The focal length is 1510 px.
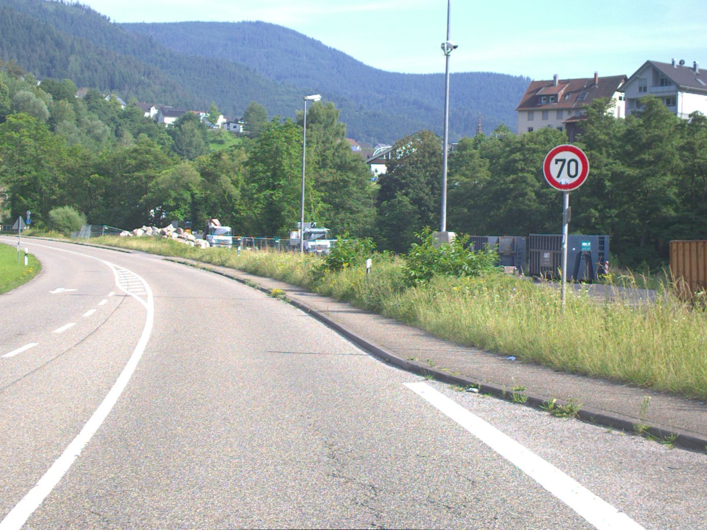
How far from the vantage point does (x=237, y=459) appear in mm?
11321

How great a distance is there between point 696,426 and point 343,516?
4.70 metres

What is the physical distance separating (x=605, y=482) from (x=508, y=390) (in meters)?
5.50

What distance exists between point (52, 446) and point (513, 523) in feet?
15.9

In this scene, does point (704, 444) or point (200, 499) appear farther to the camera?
point (704, 444)

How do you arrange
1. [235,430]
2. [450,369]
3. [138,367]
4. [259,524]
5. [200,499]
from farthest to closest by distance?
[138,367]
[450,369]
[235,430]
[200,499]
[259,524]

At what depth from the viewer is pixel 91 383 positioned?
700 inches

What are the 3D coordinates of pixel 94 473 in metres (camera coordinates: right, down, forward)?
(-1.85, 1.48, 10.80)

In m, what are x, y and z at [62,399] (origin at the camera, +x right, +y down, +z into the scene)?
(-3.07, 1.41, 15.93)

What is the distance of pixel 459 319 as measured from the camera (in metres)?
24.1

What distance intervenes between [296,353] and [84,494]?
13137 millimetres

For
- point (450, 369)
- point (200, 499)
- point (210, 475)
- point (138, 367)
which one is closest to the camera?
point (200, 499)

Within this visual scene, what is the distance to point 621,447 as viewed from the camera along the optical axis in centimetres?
1196

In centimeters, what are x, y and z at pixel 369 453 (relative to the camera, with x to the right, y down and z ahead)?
(12, 145, 1172)

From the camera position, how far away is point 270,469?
10906mm

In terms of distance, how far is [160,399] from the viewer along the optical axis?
16105 mm

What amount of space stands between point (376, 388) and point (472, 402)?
178 centimetres

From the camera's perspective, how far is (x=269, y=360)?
21264mm

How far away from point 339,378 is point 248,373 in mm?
1432

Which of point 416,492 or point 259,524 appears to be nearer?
point 259,524

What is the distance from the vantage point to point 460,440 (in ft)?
41.0

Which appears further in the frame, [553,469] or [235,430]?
[235,430]

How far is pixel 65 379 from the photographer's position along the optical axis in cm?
1836
